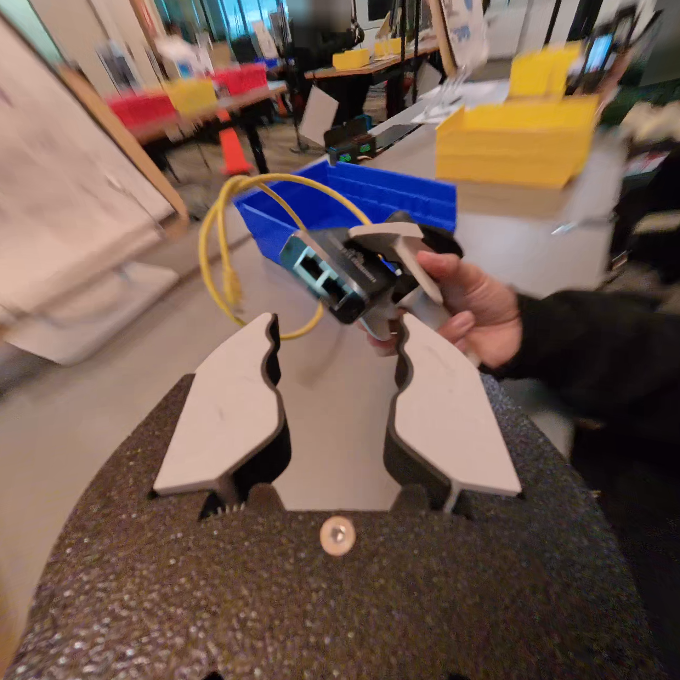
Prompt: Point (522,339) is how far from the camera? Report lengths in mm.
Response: approximately 234 mm

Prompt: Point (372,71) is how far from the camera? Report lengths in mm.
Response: approximately 2504 mm

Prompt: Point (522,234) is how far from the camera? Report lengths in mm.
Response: approximately 483 mm

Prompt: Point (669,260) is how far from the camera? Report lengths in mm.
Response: approximately 769 mm

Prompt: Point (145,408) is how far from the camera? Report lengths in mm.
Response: approximately 335 mm

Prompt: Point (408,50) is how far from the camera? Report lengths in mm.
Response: approximately 2737 mm

